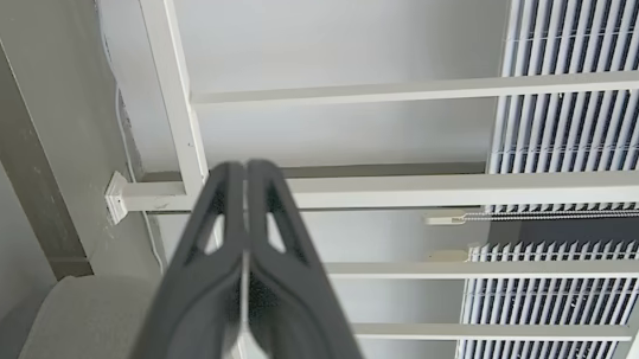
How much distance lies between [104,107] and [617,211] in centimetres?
92.2

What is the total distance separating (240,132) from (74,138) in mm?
363

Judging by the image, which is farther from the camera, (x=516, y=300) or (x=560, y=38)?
(x=516, y=300)

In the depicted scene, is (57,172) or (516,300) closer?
(57,172)

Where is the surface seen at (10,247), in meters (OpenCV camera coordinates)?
(-0.445, 0.100, 0.783)

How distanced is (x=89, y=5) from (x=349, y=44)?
0.467 meters

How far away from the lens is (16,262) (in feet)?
2.612

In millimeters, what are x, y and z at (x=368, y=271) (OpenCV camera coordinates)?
(88, 176, 1160)

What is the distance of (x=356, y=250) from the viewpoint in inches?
49.39

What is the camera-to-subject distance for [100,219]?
3.086ft

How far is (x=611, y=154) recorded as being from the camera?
101.1 cm

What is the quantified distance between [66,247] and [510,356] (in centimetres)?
97.1

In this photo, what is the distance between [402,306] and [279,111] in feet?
1.744

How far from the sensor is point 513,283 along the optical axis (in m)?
1.223

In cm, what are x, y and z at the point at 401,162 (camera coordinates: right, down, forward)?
(15.5, -3.5, 118.5)

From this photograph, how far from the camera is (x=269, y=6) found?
3.317ft

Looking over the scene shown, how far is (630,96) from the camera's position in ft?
3.086

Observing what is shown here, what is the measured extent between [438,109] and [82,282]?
2.331ft

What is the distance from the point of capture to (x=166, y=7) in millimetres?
763

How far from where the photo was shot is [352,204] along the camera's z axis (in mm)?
1010
